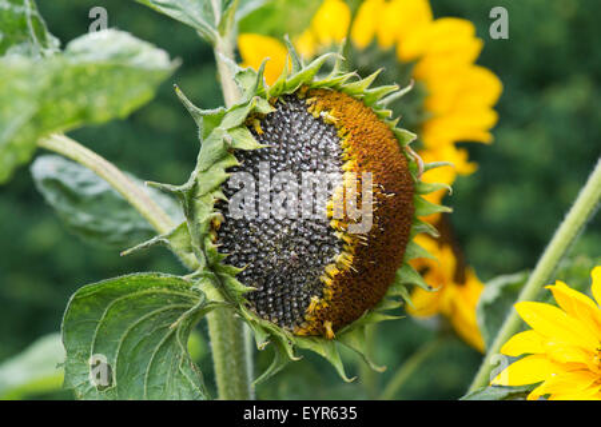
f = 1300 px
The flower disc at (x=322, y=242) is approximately 13cm in width.
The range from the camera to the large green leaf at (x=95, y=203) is 93cm.
